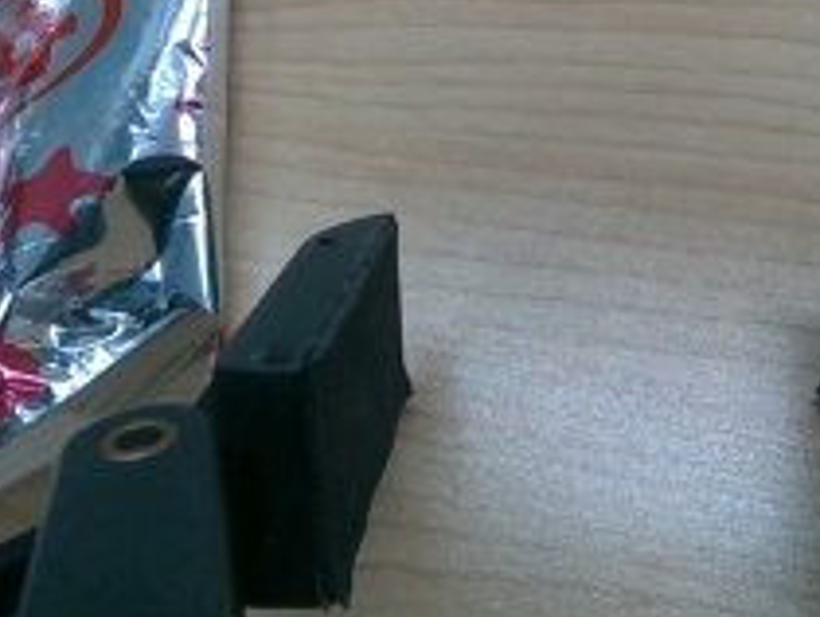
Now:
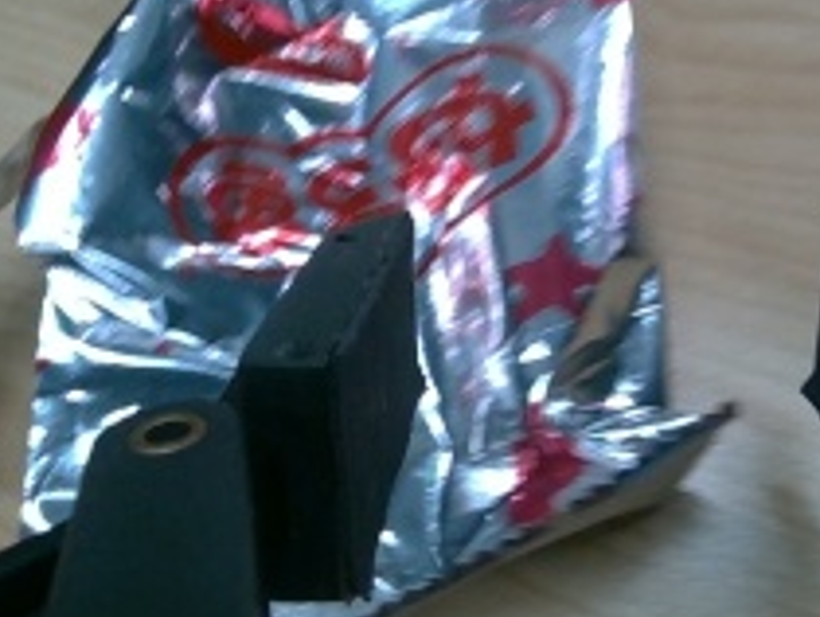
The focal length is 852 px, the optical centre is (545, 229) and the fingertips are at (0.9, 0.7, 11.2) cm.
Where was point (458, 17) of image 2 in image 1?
out of view
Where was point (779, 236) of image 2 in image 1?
[367, 129]
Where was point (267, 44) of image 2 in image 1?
out of view
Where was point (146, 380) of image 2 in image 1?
out of view
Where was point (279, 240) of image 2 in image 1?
out of view
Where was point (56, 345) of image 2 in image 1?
out of view
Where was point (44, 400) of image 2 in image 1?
out of view
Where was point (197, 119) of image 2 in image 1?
out of view
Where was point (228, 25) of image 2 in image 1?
out of view
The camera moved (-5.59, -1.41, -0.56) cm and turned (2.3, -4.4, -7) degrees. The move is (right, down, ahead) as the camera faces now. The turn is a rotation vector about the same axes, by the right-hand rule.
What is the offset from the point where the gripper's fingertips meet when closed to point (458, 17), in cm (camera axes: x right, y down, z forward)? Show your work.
Match in image 1: out of view, so can't triangulate
Estimated depth ≈ 16.6 cm
Right of the camera = (x - centre x) · depth / focal length = (458 - 545) · 16.6 / 852 = -1.7 cm
Down from the camera = (y - centre y) · depth / focal length = (17 - 229) · 16.6 / 852 = -4.1 cm
From the fingertips = (right, down, depth) - fingertips = (-1.7, -4.1, 16.6) - (0.9, 0.7, 11.2) = (-2.6, -4.8, 5.4) cm
Between the fingers? no
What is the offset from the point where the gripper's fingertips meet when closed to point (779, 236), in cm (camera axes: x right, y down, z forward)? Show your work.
Match in image 1: (367, 129)
Lens distortion: small
With the camera's turn undone = (367, 129) rotated by (-2.3, 4.4, 7) degrees = (446, 148)
Shift in x = 446 - 779 = -333 px
Pixels from centre = 446 - 545 = -99 px
Depth = (focal length · move right - pixels from centre · move ahead) / shift = (852 · (-5.59) - (-99) · (-0.56)) / (-333) = (-4762.68 - 55.44) / (-333) = -4818.12 / (-333) = 14.5 cm
Right of the camera = (x - centre x) · depth / focal length = (779 - 545) · 14.5 / 852 = 4.0 cm
Down from the camera = (y - centre y) · depth / focal length = (236 - 229) · 14.5 / 852 = 0.1 cm
From the fingertips = (right, down, depth) - fingertips = (4.0, 0.1, 14.5) - (0.9, 0.7, 11.2) = (3.1, -0.6, 3.3) cm
Between the fingers? no
